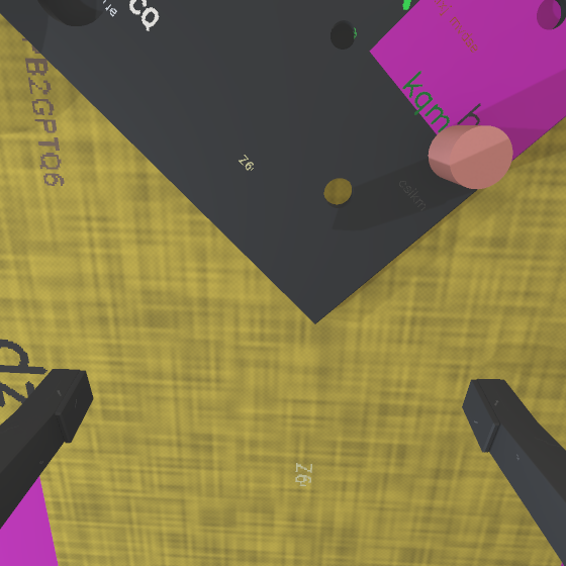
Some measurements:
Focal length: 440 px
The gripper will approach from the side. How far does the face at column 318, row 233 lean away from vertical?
Roughly 90°

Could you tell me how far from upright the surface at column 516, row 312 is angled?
Roughly 90°

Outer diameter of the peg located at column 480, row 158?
Roughly 1.8 centimetres

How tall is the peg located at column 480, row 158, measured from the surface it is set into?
Roughly 2.3 centimetres

